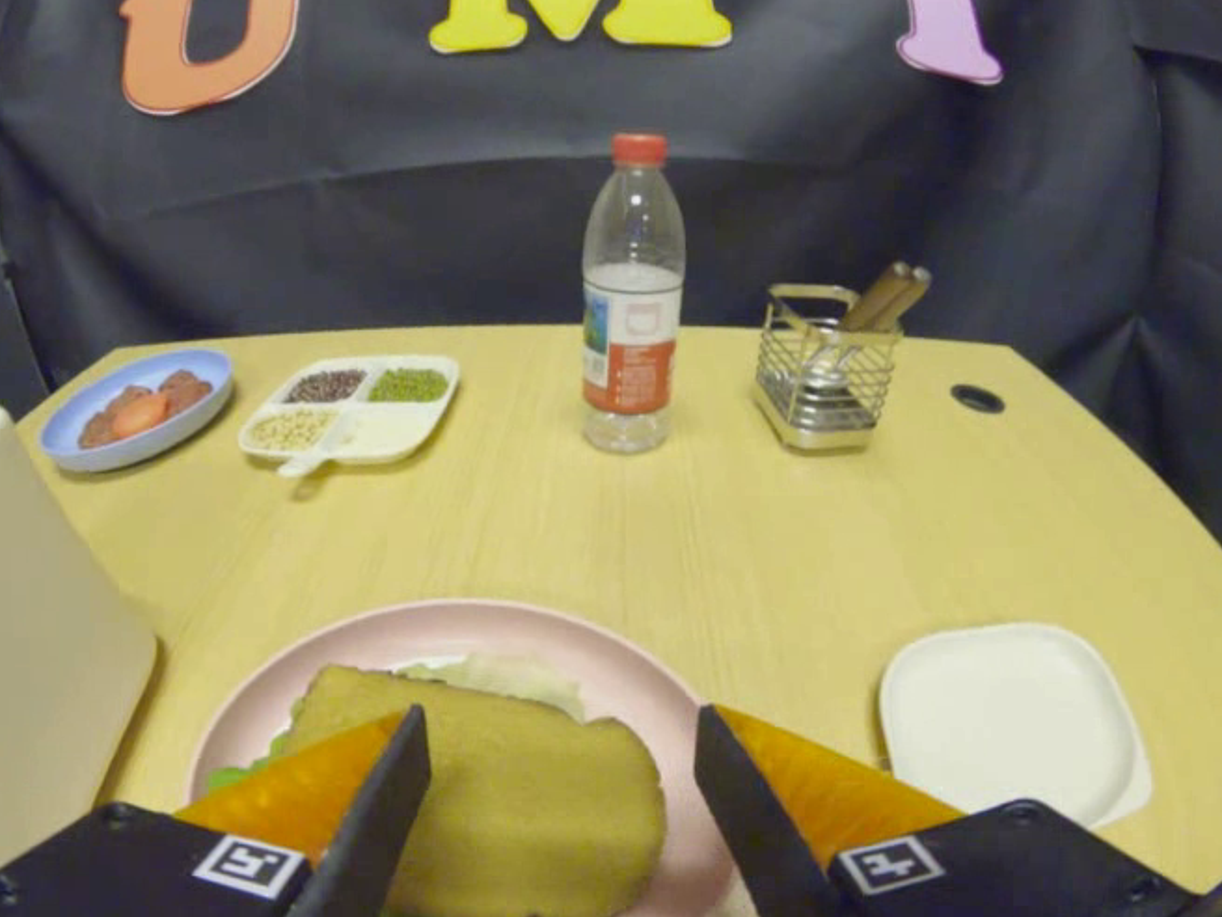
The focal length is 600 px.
To grasp the plastic bottle, the gripper must open about 6 cm.
The direct distance between the blue dish @ [140, 375] and the plastic bottle @ [636, 217] works out to 53 cm.
The straight-line distance between the small white tray @ [380, 431] and the pink plate @ [628, 683] is 28 cm.
